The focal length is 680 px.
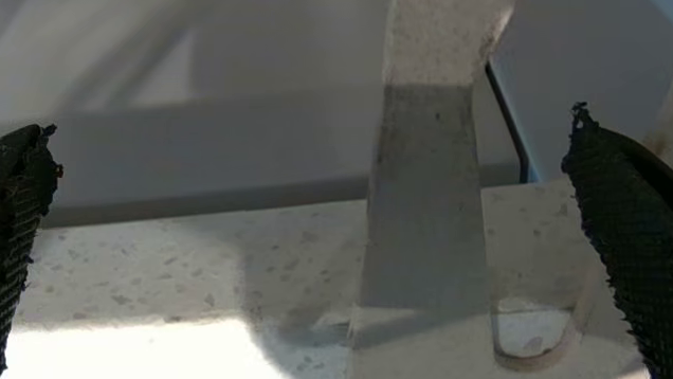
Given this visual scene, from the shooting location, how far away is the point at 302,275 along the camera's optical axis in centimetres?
16.5

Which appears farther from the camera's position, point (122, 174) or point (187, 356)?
point (122, 174)

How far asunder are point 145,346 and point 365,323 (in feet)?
0.174

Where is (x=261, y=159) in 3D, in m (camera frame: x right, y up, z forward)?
(-0.027, 0.011, 0.242)

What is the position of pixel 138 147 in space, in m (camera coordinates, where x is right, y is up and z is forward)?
(-0.076, 0.016, 0.253)

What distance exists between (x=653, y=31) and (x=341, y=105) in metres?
0.125

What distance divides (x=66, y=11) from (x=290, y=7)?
5.04 inches

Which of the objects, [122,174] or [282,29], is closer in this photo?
[122,174]

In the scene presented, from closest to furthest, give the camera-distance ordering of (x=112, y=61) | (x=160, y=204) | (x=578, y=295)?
(x=578, y=295) < (x=160, y=204) < (x=112, y=61)

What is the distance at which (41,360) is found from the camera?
0.540 feet

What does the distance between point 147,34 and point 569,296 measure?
24.3cm

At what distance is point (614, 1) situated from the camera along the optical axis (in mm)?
301

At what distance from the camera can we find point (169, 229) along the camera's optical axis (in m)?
0.181

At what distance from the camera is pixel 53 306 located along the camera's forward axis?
0.543ft

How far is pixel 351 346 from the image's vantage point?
6.31 inches

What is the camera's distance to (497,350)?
6.44 inches

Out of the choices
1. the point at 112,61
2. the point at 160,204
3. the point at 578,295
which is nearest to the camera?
the point at 578,295

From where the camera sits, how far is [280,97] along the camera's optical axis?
0.271 meters

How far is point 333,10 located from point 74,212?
0.160 m

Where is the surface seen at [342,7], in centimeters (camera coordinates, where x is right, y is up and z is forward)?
(0.2, 8.6, 32.3)

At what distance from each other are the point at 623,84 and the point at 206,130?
15.2cm

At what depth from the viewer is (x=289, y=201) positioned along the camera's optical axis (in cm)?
22.4
